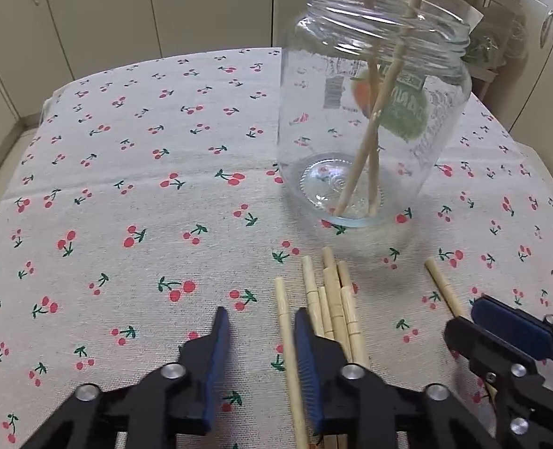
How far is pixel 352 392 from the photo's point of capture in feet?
0.23

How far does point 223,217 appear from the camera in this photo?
0.521 feet

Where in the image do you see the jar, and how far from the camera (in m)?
[373,126], 0.103 m

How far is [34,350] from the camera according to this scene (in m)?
0.10

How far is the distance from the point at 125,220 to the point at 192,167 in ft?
0.18

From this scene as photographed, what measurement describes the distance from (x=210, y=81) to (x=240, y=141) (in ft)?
0.32

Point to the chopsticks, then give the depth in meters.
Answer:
[335, 304], 0.132 meters

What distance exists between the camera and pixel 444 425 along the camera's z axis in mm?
51

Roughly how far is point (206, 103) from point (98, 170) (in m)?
0.10

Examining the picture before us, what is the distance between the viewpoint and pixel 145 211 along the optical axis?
15.7cm

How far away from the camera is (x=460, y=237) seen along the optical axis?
0.16 m

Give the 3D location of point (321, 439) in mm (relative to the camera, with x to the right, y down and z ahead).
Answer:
(21, 90, 96)

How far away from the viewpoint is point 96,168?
17.5 centimetres

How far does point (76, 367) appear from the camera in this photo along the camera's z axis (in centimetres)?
10.2

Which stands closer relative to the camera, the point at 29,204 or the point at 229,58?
the point at 29,204

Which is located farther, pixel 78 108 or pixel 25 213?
pixel 78 108

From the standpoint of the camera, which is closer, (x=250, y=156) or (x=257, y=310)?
(x=257, y=310)

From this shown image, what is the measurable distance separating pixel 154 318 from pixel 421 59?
0.504 feet

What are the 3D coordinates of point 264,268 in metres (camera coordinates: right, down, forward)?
(-0.006, 0.022, 0.143)
